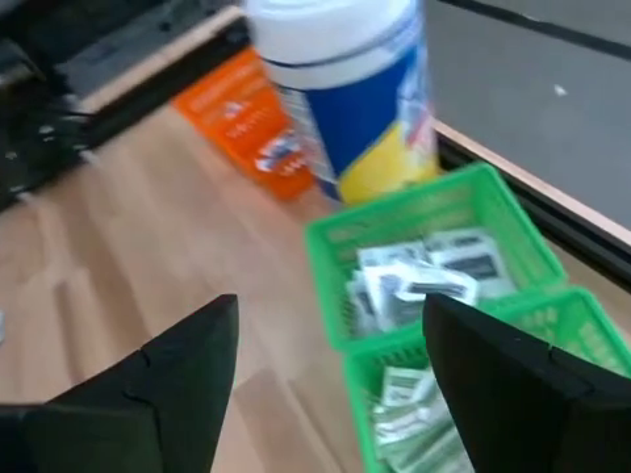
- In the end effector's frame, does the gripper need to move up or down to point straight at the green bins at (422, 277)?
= down
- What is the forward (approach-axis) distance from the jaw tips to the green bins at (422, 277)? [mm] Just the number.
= 182
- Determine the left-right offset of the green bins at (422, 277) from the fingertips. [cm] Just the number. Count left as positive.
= -8
